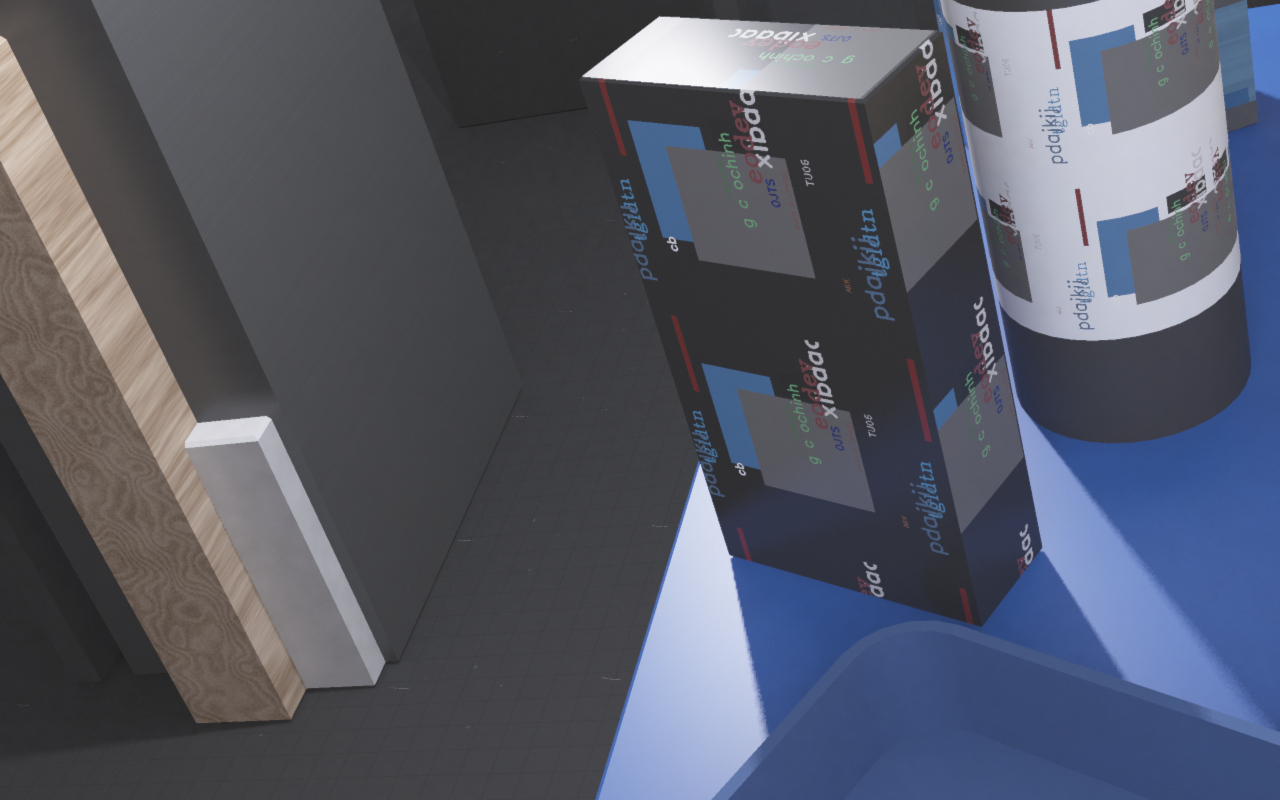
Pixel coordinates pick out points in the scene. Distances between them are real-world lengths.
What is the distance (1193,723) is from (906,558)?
0.117 metres

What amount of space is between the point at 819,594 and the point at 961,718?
0.262 feet

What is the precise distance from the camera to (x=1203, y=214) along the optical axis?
539 millimetres

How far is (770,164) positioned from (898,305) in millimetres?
49

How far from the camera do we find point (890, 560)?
1.750ft

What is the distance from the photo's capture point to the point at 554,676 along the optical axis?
178.2 cm

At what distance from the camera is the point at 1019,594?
0.533 m

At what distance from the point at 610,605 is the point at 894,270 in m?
1.411

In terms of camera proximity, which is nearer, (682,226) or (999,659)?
(999,659)

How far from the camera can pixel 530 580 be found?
1918mm

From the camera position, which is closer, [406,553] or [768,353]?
[768,353]

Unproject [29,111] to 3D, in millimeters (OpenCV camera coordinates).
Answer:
(-512, -242, 1527)

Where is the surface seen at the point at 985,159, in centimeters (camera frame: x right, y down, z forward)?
(10.3, -7.2, 54.6)

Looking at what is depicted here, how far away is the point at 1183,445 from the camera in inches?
22.38

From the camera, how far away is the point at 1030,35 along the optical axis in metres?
0.504

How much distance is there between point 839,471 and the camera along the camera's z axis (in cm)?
52.3

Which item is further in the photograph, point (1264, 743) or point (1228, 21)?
point (1228, 21)
